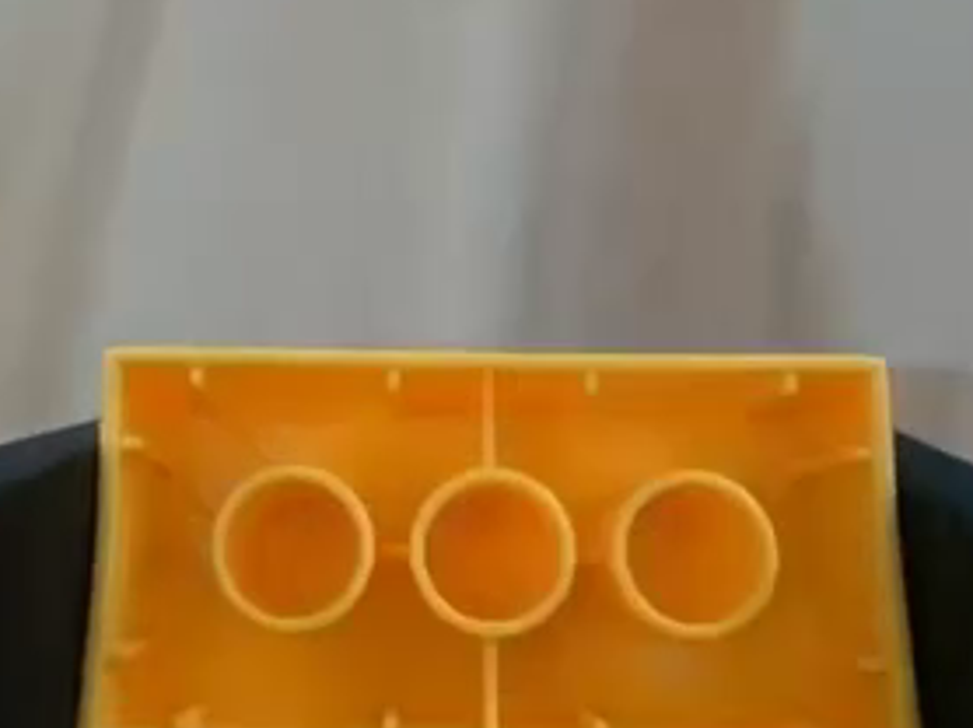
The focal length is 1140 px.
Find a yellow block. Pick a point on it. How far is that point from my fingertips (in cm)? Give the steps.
Where the fingertips would meet: pixel (469, 477), depth ~ 11.0 cm
Yellow block: pixel (467, 554), depth ~ 9.0 cm
Forward = object depth - fingertip depth = 9.0 - 11.0 = -2.0 cm
Right of the fingertips ~ -0.2 cm
Down from the fingertips ~ 0.3 cm
Total distance = sqrt(forward**2 + right**2 + down**2) = sqrt((-2.0)**2 + (-0.2)**2 + 0.3**2) = 2.0 cm
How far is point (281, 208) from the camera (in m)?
0.187
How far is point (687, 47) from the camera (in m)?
0.175
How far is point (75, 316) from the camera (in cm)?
19.2
